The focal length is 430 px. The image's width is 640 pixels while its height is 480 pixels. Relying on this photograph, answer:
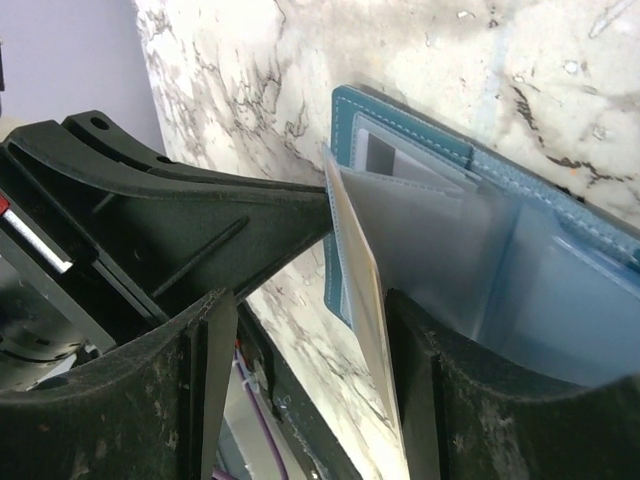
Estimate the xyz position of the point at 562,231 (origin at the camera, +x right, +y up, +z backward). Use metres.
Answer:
(0.051, 0.002, -0.090)

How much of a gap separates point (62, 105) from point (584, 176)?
619 mm

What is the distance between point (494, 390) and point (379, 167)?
0.091 m

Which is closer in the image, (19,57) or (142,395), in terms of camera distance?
(142,395)

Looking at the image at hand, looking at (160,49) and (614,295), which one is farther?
(160,49)

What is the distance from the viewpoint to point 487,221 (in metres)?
0.107

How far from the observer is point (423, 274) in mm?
127

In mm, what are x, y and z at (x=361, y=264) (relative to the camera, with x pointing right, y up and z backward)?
(12, -7, -121)

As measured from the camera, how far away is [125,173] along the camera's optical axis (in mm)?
167

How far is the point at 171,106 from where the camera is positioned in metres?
0.455

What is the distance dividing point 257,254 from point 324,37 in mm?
85

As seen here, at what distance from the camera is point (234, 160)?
30.7cm

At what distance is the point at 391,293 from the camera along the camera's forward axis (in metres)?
0.134

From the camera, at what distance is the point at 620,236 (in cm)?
8.1

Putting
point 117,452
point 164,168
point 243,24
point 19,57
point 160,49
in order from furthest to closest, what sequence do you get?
1. point 19,57
2. point 160,49
3. point 243,24
4. point 164,168
5. point 117,452

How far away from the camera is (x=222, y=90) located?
28.5 centimetres

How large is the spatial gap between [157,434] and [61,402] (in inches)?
1.23

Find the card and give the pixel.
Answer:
(360, 290)
